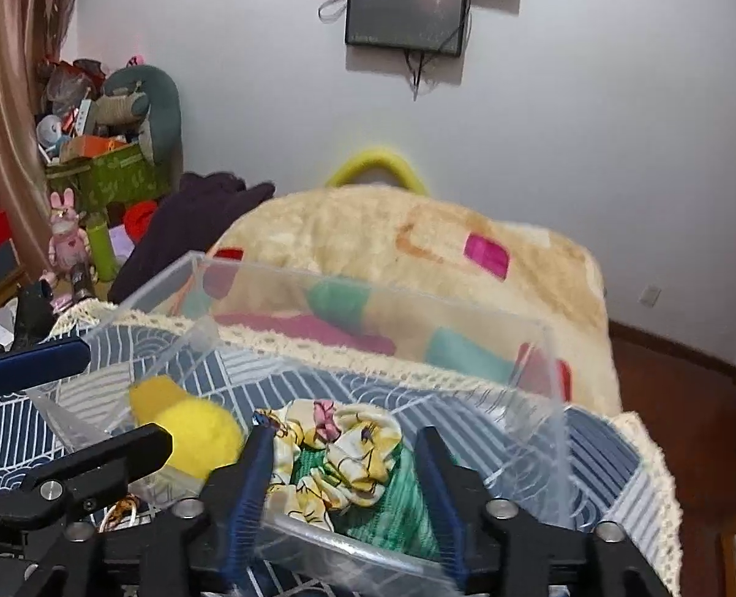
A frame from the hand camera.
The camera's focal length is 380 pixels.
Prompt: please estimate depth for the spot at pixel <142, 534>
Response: 6.1 centimeters or so.

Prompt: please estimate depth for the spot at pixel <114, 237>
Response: 91.6 centimeters or so.

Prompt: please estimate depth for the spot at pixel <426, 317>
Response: 24.0 centimeters or so.

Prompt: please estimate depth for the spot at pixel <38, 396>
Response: 13.2 centimeters or so.

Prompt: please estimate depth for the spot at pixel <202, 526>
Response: 6.5 centimeters or so.

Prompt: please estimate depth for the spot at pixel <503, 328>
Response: 22.3 centimeters or so.

